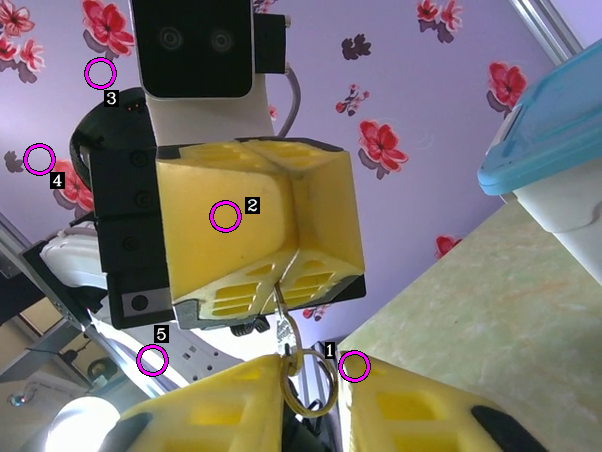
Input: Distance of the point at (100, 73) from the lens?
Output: 665 millimeters.
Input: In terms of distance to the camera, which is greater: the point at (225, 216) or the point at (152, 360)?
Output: The point at (152, 360).
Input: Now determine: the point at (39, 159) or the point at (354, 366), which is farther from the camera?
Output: The point at (39, 159).
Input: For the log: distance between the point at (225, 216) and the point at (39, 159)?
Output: 779 millimeters.
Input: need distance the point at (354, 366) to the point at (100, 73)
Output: 766 millimeters.
